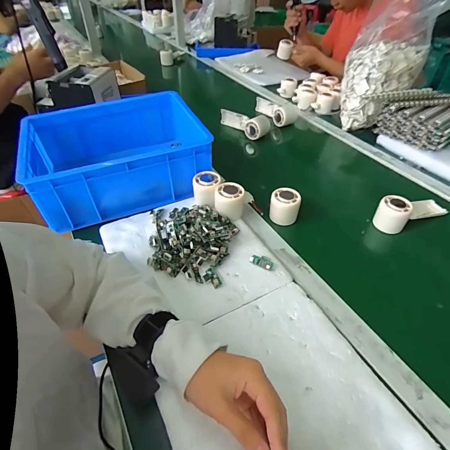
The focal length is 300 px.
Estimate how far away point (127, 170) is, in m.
0.579
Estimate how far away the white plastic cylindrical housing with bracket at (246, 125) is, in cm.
89.4
